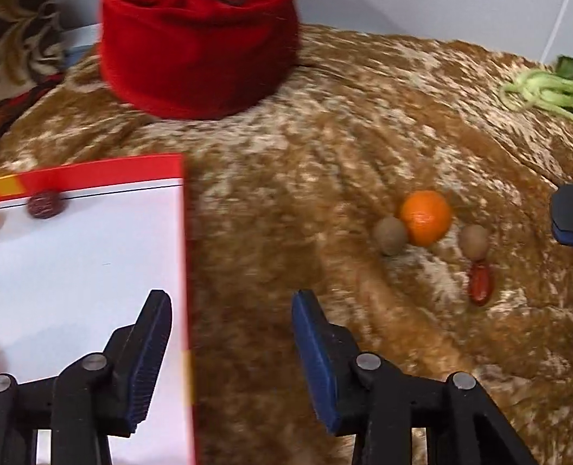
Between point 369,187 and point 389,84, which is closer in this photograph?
point 369,187

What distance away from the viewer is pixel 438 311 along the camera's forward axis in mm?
184

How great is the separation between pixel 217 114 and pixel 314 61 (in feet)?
0.34

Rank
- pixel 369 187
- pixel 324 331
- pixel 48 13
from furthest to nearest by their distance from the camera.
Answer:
pixel 48 13
pixel 369 187
pixel 324 331

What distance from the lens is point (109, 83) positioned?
22.3cm

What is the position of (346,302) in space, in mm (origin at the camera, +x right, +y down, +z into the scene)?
(34, 39, 180)

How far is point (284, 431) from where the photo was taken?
14.4 centimetres

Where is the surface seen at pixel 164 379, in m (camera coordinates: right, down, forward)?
(-0.058, 0.075, 0.147)

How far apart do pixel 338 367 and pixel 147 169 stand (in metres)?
0.16

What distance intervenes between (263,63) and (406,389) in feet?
0.71

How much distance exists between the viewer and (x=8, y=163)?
19.7 cm

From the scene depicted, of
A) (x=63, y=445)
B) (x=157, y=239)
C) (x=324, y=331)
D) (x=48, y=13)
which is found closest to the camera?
(x=63, y=445)

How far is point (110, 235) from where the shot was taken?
0.18 m

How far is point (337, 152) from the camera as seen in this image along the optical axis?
22.0 centimetres

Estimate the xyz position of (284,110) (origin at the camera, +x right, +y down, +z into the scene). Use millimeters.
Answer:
(0, -89, 235)

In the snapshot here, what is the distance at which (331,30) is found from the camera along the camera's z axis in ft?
1.00

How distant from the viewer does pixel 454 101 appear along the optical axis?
0.849ft

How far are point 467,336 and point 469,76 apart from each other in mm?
255

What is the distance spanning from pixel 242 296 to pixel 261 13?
0.599 ft

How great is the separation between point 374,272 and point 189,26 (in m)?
0.19

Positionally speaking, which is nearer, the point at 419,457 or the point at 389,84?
the point at 419,457

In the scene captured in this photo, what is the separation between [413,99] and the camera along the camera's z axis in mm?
240

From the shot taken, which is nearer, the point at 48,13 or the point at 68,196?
the point at 68,196
